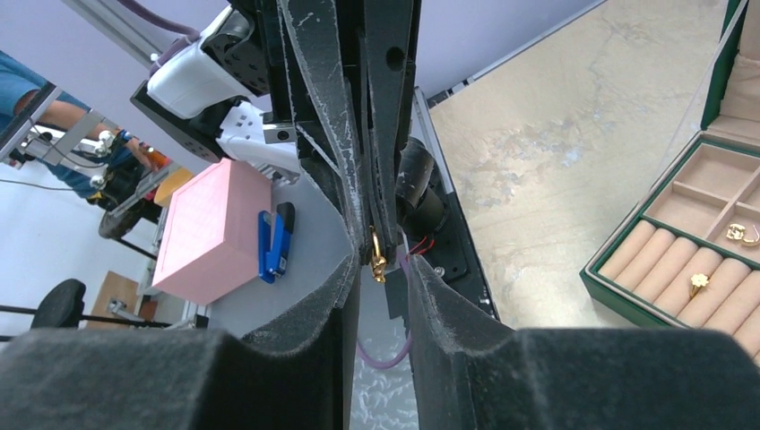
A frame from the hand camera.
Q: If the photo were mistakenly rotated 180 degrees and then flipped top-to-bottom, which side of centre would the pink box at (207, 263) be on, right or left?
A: right
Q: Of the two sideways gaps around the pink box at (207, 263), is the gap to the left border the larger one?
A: no
